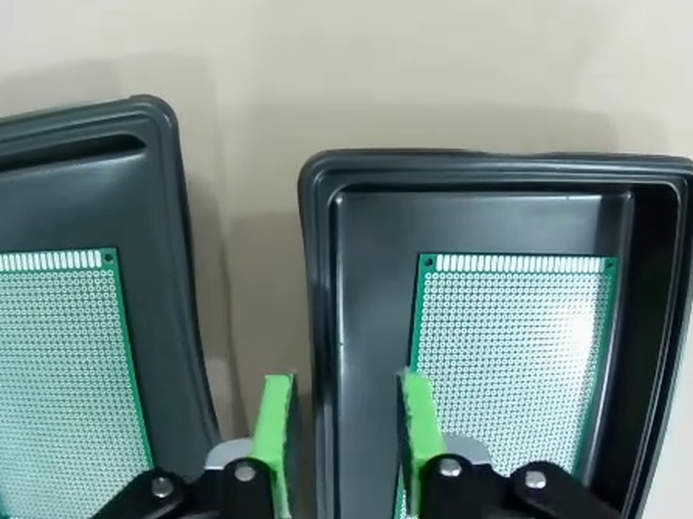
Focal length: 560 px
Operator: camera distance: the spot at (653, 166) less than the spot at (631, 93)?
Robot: Yes
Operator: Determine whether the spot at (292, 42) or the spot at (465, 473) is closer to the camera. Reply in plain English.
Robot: The spot at (465, 473), by the look of it.
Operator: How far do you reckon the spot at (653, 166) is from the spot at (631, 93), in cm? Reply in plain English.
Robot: I get 4.2cm.
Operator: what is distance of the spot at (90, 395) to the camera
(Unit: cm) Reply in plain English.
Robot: Depth: 18.1cm.
